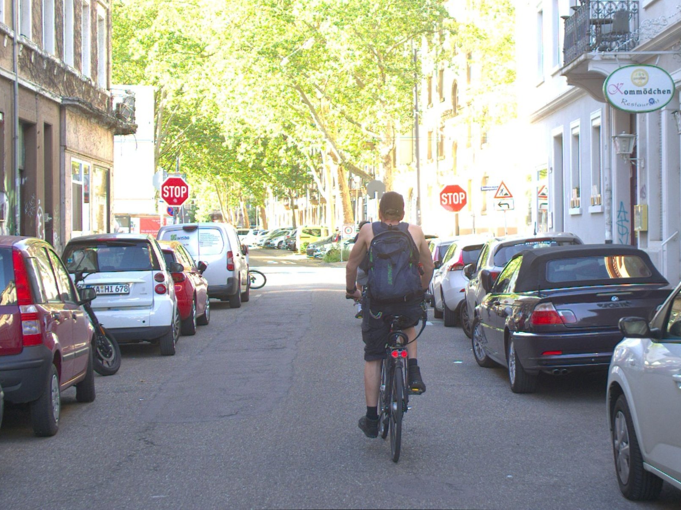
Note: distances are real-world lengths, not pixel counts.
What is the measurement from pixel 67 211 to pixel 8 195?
16.8 ft

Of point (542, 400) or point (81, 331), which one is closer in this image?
point (81, 331)

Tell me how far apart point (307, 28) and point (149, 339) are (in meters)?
50.6

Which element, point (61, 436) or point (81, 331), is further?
point (81, 331)

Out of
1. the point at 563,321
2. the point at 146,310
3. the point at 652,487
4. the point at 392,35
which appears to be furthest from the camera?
the point at 392,35

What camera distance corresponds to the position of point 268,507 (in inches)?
314

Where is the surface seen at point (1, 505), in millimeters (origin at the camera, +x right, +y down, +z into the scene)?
(-1933, 1415, 8337)

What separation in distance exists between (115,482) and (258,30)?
5845 centimetres

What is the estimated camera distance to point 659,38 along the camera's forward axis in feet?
74.9

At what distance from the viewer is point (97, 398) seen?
1325 cm

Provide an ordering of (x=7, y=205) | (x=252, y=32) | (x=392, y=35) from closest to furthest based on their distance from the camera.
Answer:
1. (x=7, y=205)
2. (x=392, y=35)
3. (x=252, y=32)

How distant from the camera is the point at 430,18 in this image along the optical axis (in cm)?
6856

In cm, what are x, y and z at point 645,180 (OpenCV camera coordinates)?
(598, -144, 2852)

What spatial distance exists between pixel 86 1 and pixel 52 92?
5.26 metres

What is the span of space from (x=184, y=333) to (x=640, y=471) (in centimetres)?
1068

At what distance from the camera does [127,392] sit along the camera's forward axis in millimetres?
14209

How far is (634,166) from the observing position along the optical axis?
28.5 metres

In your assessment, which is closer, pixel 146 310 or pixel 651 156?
pixel 146 310

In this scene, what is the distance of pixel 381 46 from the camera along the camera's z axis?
64.8 metres

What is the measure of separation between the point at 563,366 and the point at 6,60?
1730cm

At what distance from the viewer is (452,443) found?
10.5 meters

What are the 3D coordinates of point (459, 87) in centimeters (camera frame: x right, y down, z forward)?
(642, -896, 7819)

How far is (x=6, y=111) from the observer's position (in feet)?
80.1
